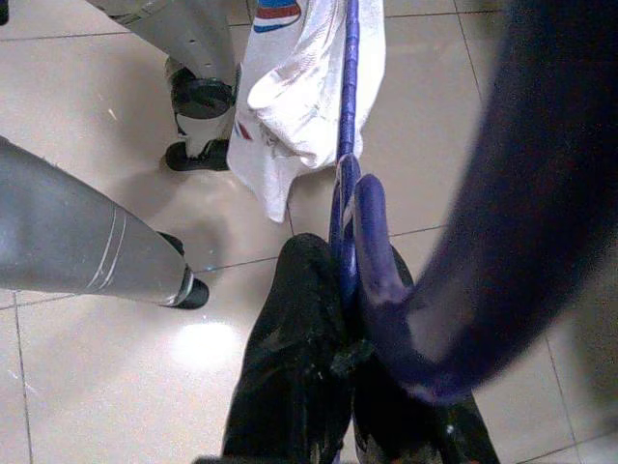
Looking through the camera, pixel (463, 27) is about 38.0 in away.
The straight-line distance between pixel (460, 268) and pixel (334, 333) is 0.9 in.
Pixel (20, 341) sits 26.7 in from the camera.
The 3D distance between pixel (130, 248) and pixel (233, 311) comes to 18.2 in.
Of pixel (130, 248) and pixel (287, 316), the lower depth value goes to pixel (287, 316).
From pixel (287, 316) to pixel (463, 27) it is 44.0 in.
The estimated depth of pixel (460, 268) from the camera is 2.3 in.
